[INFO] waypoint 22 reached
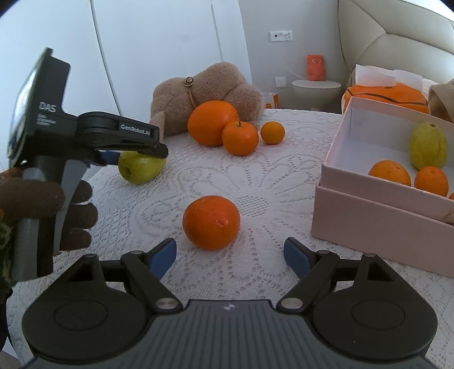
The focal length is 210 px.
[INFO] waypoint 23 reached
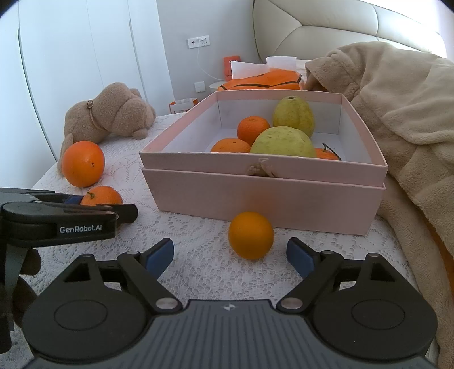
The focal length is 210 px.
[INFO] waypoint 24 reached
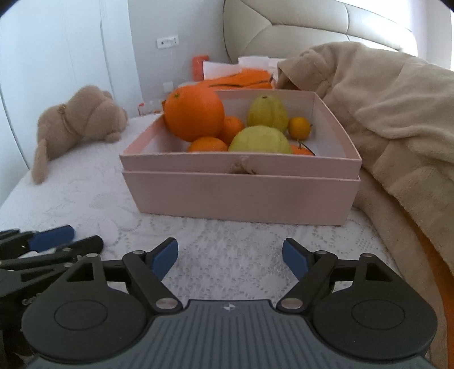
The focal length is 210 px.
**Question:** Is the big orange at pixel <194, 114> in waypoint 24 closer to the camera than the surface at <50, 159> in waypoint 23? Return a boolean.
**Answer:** True

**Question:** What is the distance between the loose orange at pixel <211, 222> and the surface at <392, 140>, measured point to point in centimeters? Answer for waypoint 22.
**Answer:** Approx. 27.1 centimetres.

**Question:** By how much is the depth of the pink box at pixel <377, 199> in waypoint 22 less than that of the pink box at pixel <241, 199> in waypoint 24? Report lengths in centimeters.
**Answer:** 5.8 centimetres.

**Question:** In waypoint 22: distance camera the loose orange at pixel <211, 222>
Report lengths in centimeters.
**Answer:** Approx. 15.0 centimetres.

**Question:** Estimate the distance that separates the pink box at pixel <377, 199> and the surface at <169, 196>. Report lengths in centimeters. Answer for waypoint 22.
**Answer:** Approx. 20.8 centimetres.

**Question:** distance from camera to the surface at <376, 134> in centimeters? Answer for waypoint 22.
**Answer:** Approx. 24.1 centimetres.

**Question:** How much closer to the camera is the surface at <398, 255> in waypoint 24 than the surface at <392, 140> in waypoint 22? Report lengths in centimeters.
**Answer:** 9.8 centimetres.

